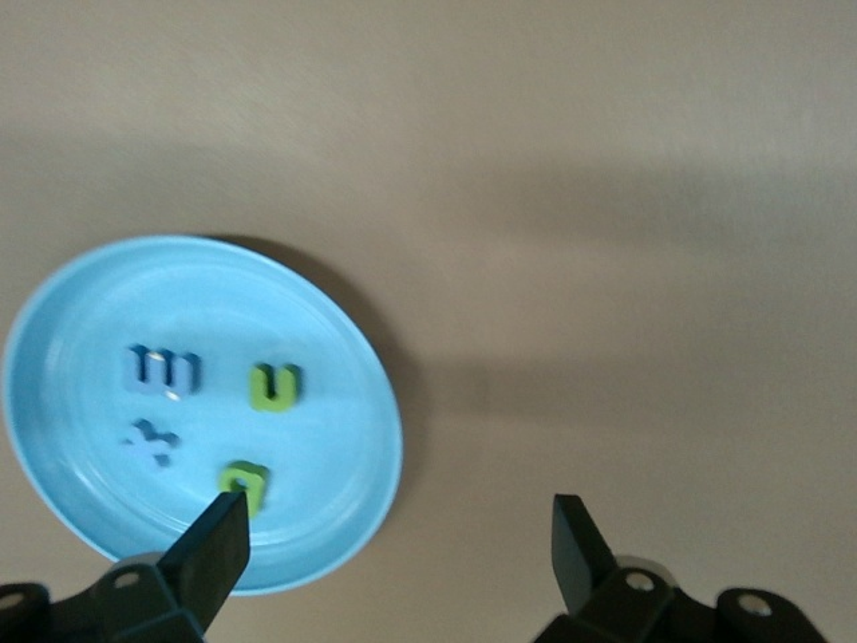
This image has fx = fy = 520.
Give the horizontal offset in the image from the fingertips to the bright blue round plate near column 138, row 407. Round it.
left by 0.15 metres
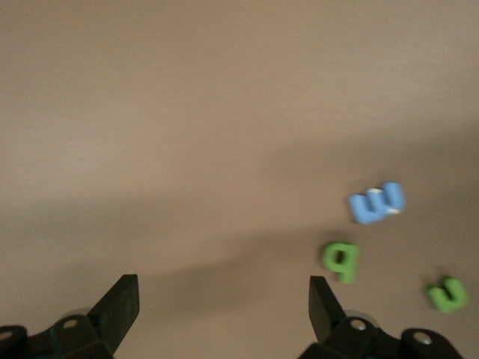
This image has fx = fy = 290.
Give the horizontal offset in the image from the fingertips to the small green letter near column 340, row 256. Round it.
right by 0.09 metres
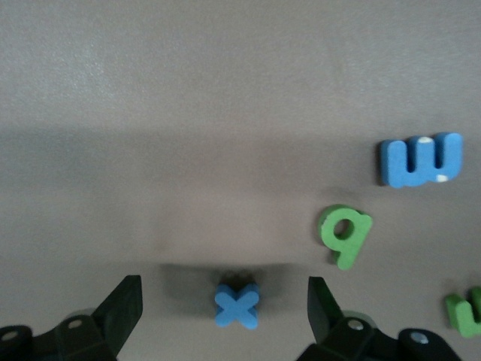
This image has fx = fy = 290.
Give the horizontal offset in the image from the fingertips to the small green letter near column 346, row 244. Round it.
right by 0.06 metres
